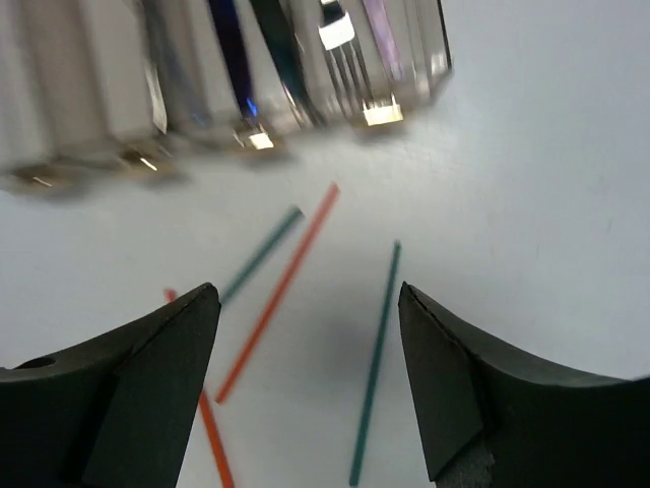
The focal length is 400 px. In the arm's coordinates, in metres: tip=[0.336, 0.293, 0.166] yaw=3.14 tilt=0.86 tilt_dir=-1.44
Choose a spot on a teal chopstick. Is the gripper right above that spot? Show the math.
Teal chopstick: at (362, 436)
Where the gripper would land: (347, 265)
Offset right in the image ~ 0.011 m
Offset up in the image ~ -0.133 m
Image right, in the arm's axes = (cos(yaw), sin(yaw)) = (cos(3.14), sin(3.14)) = (-1.000, 0.002)
Image up, in the arm's axes = (-sin(yaw), cos(yaw)) = (-0.002, -1.000)
Move = offset right * image right + offset up * image up = 0.011 * (-1.000, 0.002) + (-0.133) * (-0.002, -1.000) = (-0.011, 0.133) m
New position = tip + move = (0.336, 0.293) + (-0.011, 0.133) = (0.325, 0.426) m
Length of the move = sqrt((-0.011)**2 + 0.133**2) = 0.133 m
Lined up (within 0.02 m)? 0.133 >= 0.02, so no
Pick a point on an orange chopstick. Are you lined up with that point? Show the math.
Orange chopstick: at (328, 202)
Where the gripper would land: (347, 265)
Offset right in the image ~ -0.014 m
Offset up in the image ~ 0.045 m
Image right, in the arm's axes = (cos(yaw), sin(yaw)) = (cos(3.14), sin(3.14)) = (-1.000, 0.002)
Image up, in the arm's axes = (-sin(yaw), cos(yaw)) = (-0.002, -1.000)
Move = offset right * image right + offset up * image up = -0.014 * (-1.000, 0.002) + 0.045 * (-0.002, -1.000) = (0.014, -0.045) m
New position = tip + move = (0.336, 0.293) + (0.014, -0.045) = (0.350, 0.248) m
Length of the move = sqrt(0.014**2 + (-0.045)**2) = 0.047 m
Lined up (within 0.02 m)? 0.047 >= 0.02, so no
